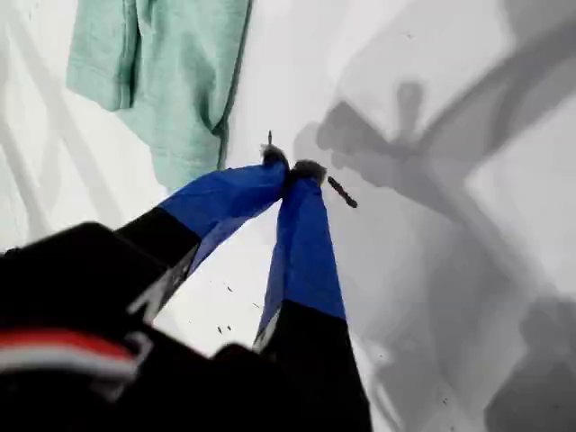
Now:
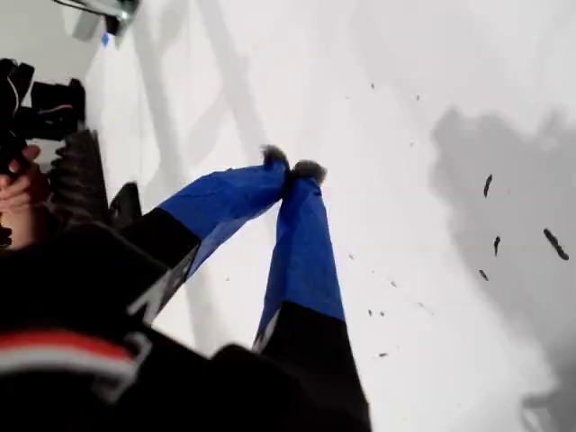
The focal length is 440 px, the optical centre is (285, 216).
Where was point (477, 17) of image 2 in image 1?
out of view
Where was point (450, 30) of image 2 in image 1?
out of view
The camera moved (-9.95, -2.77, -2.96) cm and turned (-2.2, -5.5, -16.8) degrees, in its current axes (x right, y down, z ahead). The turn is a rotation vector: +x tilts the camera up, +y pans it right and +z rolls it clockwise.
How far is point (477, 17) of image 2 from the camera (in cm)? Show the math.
Match in image 1: out of view, so can't triangulate
Estimated depth ≈ 24.5 cm
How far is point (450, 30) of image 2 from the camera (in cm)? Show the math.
Match in image 1: out of view, so can't triangulate
Estimated depth ≈ 25.7 cm
